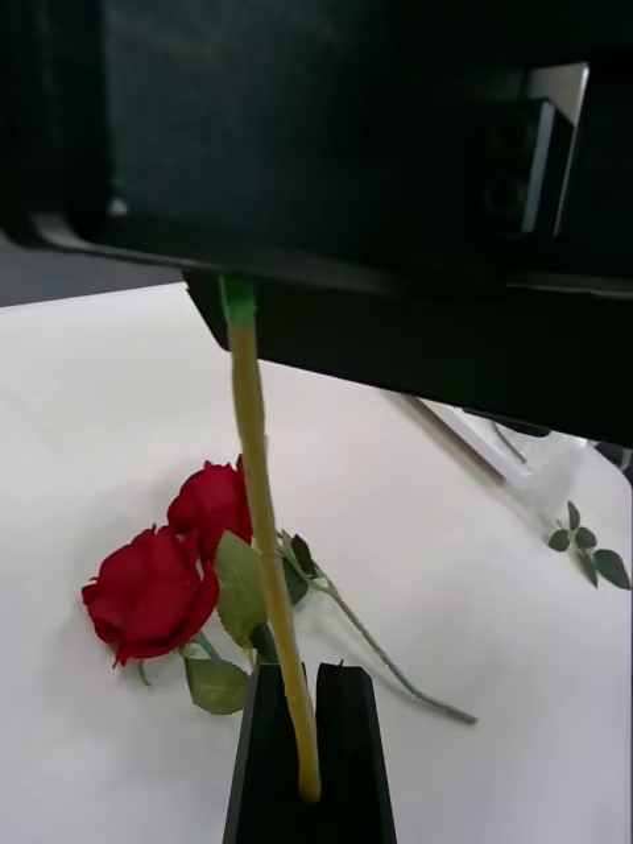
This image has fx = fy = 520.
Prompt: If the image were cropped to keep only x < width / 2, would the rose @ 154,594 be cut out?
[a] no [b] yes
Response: a

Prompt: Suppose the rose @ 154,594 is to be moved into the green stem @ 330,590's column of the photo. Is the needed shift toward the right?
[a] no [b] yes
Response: b

